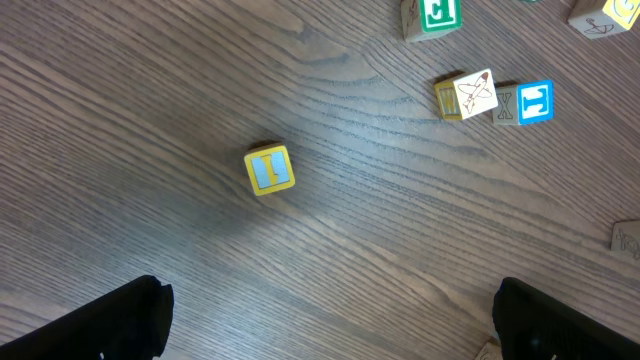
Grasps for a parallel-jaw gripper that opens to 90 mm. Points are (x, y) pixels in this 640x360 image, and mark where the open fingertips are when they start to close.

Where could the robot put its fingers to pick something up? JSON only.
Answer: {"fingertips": [[237, 174], [302, 156]]}

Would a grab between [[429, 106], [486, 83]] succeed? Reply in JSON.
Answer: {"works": true}

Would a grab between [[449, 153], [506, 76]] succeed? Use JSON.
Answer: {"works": false, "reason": "slips"}

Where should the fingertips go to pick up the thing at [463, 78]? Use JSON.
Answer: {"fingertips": [[419, 128], [495, 62]]}

